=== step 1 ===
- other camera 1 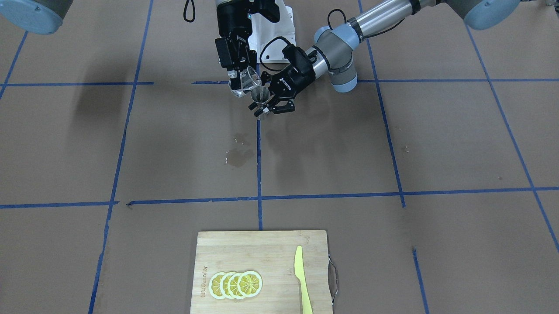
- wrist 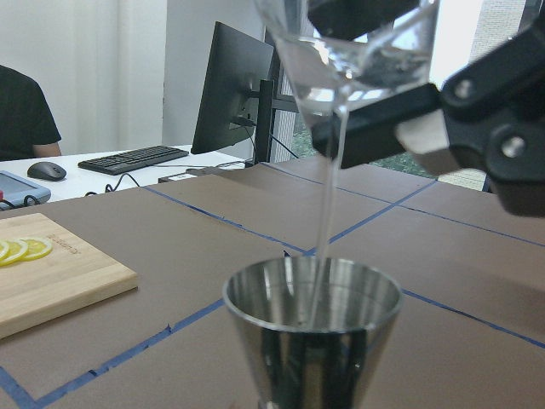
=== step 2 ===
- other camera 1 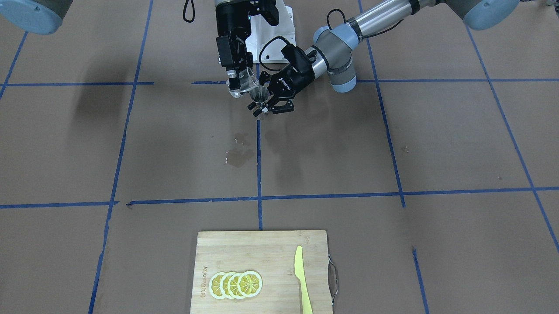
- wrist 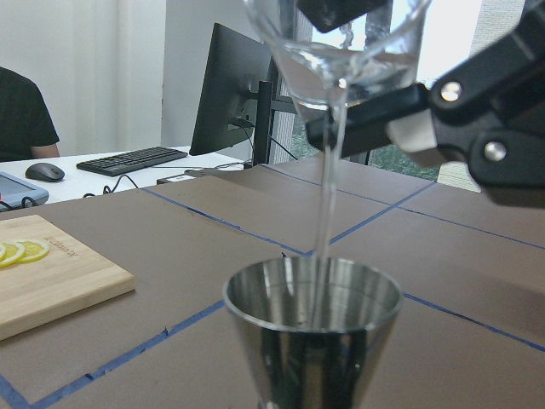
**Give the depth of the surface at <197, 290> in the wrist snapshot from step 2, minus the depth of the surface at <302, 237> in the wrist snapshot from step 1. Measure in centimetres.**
-19.1 centimeters.

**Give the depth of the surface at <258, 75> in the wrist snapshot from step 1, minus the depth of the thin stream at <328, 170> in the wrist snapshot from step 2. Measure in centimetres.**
111.8 centimeters.

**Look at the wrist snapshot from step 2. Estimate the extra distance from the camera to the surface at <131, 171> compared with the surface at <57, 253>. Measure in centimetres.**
Approx. 83.1 centimeters.

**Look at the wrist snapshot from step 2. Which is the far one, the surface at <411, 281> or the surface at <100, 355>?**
The surface at <411, 281>.

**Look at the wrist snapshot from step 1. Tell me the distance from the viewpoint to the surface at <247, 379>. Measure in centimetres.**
Approx. 33.8 centimeters.

